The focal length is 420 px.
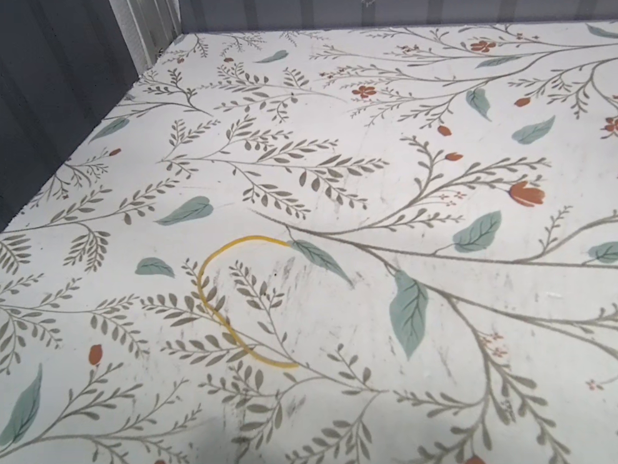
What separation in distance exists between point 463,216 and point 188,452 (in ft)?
0.514

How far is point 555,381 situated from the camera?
150 millimetres

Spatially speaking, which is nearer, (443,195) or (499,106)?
(443,195)

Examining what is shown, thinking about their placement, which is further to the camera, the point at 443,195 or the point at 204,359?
the point at 443,195

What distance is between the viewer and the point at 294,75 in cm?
32.4

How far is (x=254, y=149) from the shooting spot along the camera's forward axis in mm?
266

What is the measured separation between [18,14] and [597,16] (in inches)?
17.28

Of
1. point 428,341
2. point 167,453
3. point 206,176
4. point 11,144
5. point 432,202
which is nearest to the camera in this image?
point 167,453

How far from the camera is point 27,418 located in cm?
15.7

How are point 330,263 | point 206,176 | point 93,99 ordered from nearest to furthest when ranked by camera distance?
point 330,263 < point 206,176 < point 93,99

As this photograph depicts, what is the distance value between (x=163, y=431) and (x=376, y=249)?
0.118 metres

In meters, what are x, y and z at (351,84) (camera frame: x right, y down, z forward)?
(0.028, -0.094, 0.305)

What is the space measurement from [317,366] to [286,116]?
175 millimetres

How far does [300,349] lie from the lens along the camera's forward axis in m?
0.168

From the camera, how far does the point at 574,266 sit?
0.182 m

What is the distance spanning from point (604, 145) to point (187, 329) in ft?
0.742

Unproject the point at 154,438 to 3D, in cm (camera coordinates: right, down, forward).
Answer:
(-5.8, 7.2, 14.7)

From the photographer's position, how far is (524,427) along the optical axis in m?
0.140

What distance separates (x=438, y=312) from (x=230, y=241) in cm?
10.5

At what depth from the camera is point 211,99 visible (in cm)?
31.4

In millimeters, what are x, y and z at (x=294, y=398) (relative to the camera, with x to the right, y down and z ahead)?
(-6, 59, 154)

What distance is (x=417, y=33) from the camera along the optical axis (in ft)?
1.128

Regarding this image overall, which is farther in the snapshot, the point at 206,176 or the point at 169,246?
the point at 206,176
